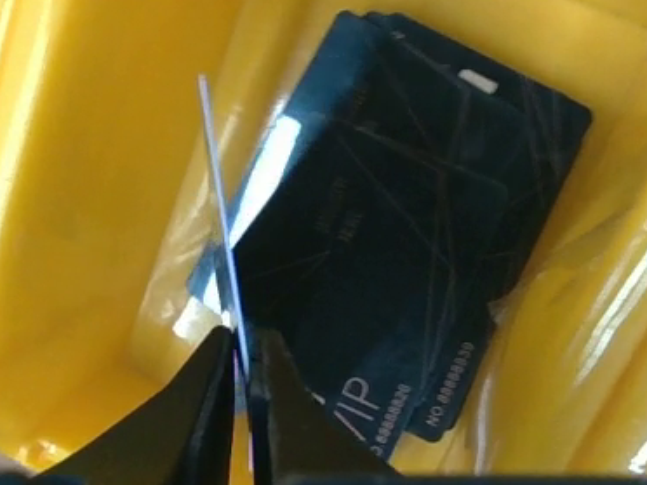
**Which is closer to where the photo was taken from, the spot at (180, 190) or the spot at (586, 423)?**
the spot at (586, 423)

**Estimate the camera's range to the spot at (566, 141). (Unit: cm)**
17.5 centimeters

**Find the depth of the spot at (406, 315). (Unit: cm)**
19.1 centimeters

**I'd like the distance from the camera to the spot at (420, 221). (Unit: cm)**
18.5 centimeters

